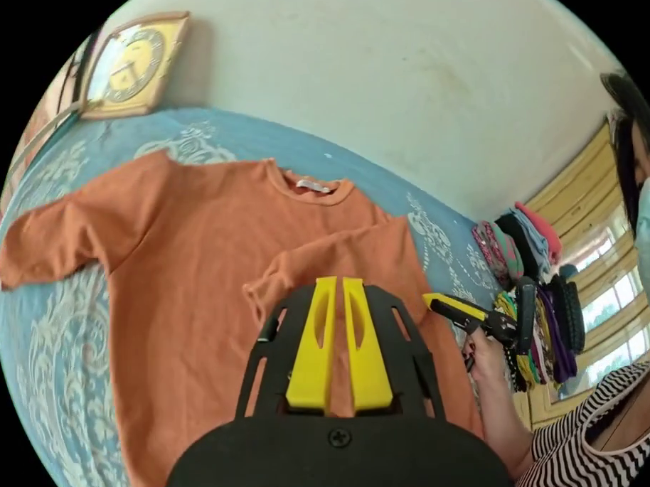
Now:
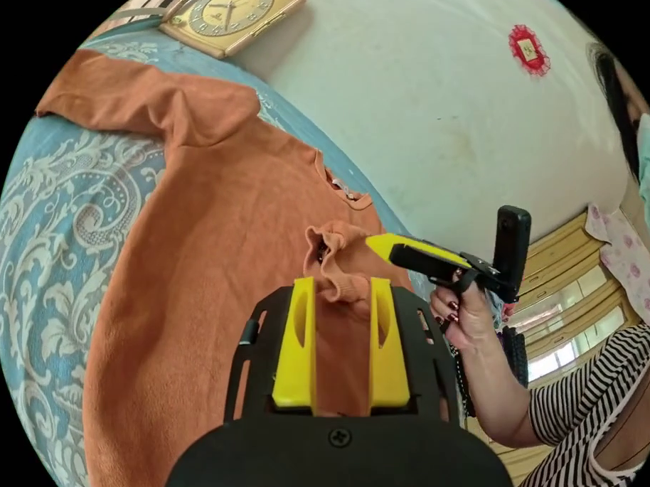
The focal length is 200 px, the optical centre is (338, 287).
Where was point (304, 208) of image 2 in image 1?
[255, 244]
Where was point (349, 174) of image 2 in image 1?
[326, 160]
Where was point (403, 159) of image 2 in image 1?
[386, 117]
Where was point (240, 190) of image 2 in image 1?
[181, 266]
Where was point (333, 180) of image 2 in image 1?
[297, 184]
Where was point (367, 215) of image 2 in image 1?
[351, 204]
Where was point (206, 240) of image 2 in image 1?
[161, 336]
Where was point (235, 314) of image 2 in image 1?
[196, 390]
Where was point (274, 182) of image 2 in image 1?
[216, 233]
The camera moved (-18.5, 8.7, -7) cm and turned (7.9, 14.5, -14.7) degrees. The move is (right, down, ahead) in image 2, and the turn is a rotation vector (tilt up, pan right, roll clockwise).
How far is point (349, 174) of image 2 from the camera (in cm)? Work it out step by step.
Same point in image 1: (326, 160)
Lens distortion: too large to triangulate
Estimated depth ≈ 89.2 cm
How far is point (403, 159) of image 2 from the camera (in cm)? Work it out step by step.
Same point in image 1: (386, 117)
Lens distortion: too large to triangulate
Estimated depth ≈ 111.5 cm
